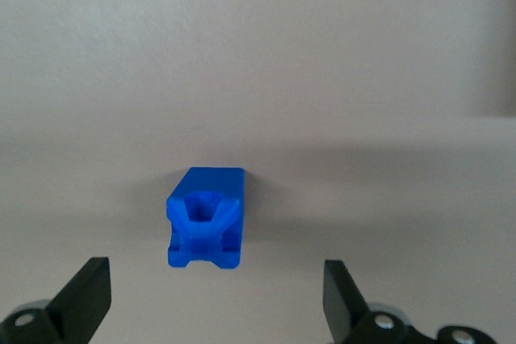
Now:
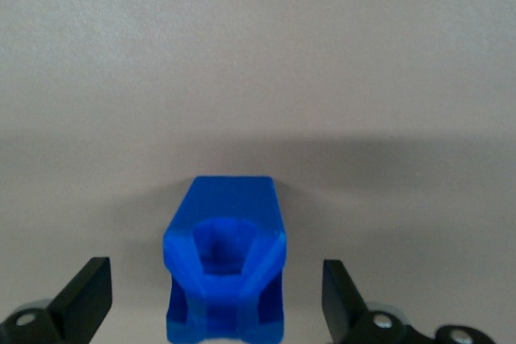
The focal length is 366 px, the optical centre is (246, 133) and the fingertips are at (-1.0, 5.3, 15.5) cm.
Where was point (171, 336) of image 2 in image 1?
[170, 260]
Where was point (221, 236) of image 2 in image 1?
[202, 202]
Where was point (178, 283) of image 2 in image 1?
[174, 226]
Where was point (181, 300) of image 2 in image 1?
[176, 236]
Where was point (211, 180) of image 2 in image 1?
[201, 170]
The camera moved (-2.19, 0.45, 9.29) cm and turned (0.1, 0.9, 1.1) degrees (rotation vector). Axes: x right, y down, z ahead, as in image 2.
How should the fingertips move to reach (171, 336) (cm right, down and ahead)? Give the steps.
In image 1: (170, 260)
Lens distortion: small
With the camera's turn undone = (170, 260) rotated by (-0.1, -0.9, -1.1) degrees = (166, 263)
Parallax in y = 263 - 336 = -73 px
Pixels from centre = 263 - 133 = 130 px
Depth = (focal length × move down - pixels from centre × move ahead) / parallax = (366 × 0.45 - 130 × 9.29) / (-73) = (164.7 - 1207.7) / (-73) = -1043 / (-73) = 14.3 cm
Right of the camera = (x - centre x) × depth / focal length = (171 - 246) × 14.3 / 366 = -2.9 cm
Down from the camera = (y - centre y) × depth / focal length = (336 - 133) × 14.3 / 366 = 7.9 cm
Offset = (right, down, depth) - fingertips = (-2.9, 7.9, 14.3) - (-1.0, 5.3, 15.5) = (-1.9, 2.6, -1.2) cm
Between the fingers? no
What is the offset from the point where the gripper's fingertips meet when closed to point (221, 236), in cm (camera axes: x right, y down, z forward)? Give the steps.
In image 1: (202, 202)
Lens distortion: small
With the camera's turn undone = (202, 202) rotated by (-0.1, -0.9, -1.1) degrees = (197, 204)
Parallax in y = 204 - 236 = -32 px
Pixels from centre = 204 - 133 = 71 px
Depth = (focal length × move down - pixels from centre × move ahead) / parallax = (366 × 0.45 - 71 × 9.29) / (-32) = (164.7 - 659.59) / (-32) = -494.89 / (-32) = 15.5 cm
Right of the camera = (x - centre x) × depth / focal length = (221 - 246) × 15.5 / 366 = -1.1 cm
Down from the camera = (y - centre y) × depth / focal length = (236 - 133) × 15.5 / 366 = 4.4 cm
Offset = (right, down, depth) - fingertips = (-1.1, 4.4, 15.5) - (-1.0, 5.3, 15.5) = (-0.1, -0.9, 0.0) cm
Between the fingers? yes
